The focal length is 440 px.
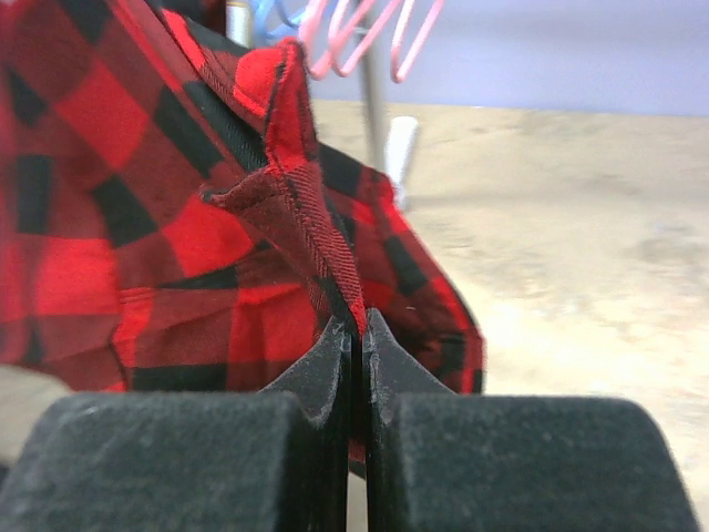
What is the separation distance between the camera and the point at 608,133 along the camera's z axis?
2.277ft

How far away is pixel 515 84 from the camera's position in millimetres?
730

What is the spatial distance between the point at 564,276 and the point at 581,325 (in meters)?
0.070

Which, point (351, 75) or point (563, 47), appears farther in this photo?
point (351, 75)

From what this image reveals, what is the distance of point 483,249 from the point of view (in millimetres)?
578

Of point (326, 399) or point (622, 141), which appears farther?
point (622, 141)

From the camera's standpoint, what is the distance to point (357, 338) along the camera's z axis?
0.116 m

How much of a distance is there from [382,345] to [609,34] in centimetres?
74.4

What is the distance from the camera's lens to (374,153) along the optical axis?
561 mm

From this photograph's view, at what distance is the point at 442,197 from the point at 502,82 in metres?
0.260

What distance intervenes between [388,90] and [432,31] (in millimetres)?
129

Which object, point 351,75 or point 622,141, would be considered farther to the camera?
point 351,75

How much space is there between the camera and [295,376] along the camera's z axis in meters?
0.089

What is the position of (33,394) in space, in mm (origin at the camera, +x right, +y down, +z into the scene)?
(-392, 146, 513)

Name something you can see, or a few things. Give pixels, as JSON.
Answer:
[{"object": "fabric", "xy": [167, 187]}]

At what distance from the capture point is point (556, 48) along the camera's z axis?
671mm

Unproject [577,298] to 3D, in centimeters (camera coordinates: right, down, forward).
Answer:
(26.0, 3.2, 52.2)

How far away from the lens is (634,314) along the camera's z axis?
0.503 meters
